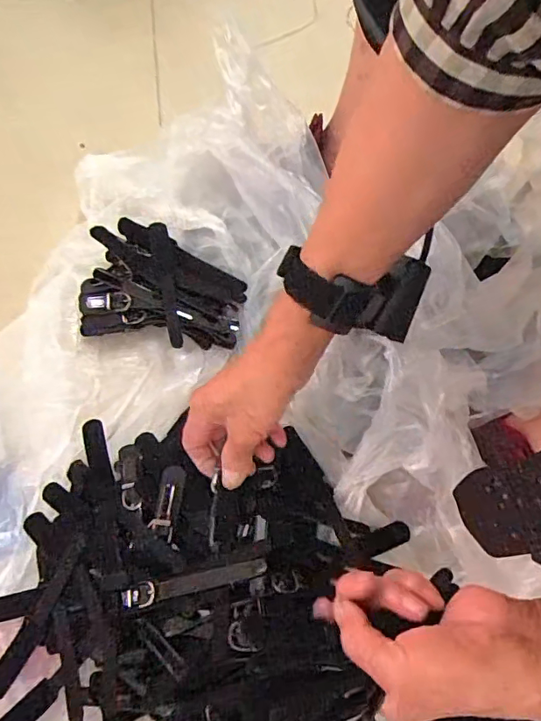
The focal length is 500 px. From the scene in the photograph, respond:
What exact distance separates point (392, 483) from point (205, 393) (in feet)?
0.533

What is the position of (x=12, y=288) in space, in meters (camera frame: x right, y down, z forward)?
(-0.261, -0.073, 0.495)

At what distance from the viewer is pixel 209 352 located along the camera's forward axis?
0.457 metres

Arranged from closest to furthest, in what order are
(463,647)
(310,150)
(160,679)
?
(463,647) < (160,679) < (310,150)

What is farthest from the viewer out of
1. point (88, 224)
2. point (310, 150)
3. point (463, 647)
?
point (88, 224)

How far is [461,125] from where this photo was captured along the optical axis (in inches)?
9.38

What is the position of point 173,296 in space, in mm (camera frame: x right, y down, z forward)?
(-88, -58, 446)

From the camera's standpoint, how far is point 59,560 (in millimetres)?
364

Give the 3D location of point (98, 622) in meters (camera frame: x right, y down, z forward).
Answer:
(-0.120, 0.182, 0.345)

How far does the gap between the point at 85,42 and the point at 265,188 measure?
1.442 feet

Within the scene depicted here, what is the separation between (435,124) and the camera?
0.239 metres

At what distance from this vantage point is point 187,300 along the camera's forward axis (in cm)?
44.7

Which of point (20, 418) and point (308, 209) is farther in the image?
point (20, 418)

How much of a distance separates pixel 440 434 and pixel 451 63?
22.4cm

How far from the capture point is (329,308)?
0.300 meters

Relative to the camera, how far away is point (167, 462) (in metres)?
0.392

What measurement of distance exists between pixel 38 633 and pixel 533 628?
324 millimetres

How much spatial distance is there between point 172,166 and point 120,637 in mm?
376

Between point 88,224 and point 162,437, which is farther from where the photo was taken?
point 88,224

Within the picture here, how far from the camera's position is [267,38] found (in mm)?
619

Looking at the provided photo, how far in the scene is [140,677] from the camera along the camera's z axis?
1.114 ft

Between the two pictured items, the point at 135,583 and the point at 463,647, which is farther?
the point at 135,583

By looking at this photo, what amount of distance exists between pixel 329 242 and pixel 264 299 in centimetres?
17.4
